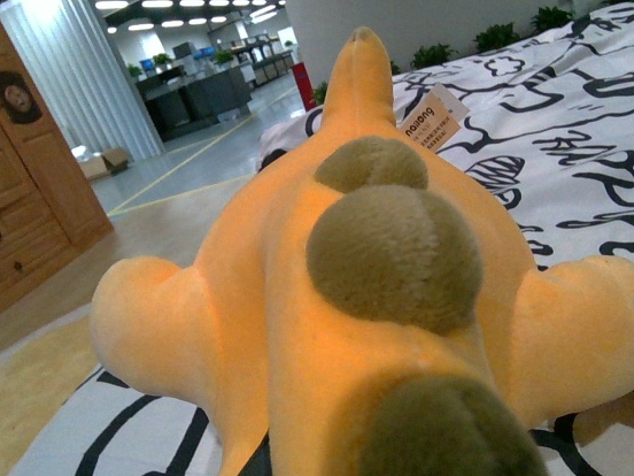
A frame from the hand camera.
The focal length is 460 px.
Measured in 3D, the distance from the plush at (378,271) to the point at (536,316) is 7.8 cm.
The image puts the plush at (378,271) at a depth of 6.6 cm.
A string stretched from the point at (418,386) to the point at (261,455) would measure 3.3 cm.
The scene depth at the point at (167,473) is 22.9 cm.
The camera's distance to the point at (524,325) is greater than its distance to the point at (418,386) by 5.7 cm.
